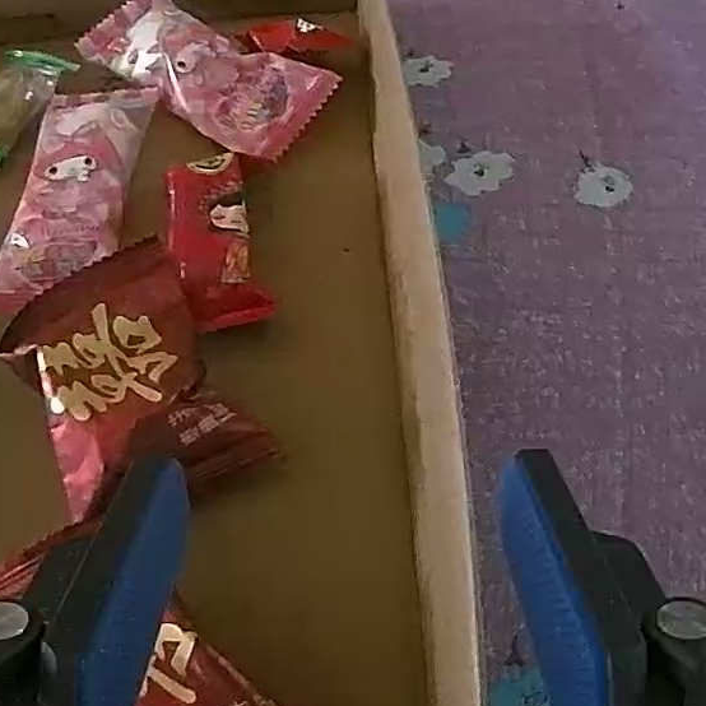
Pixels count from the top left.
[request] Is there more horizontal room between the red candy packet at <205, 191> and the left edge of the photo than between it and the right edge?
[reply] no
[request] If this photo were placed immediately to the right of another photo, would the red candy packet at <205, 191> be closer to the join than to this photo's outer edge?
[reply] yes
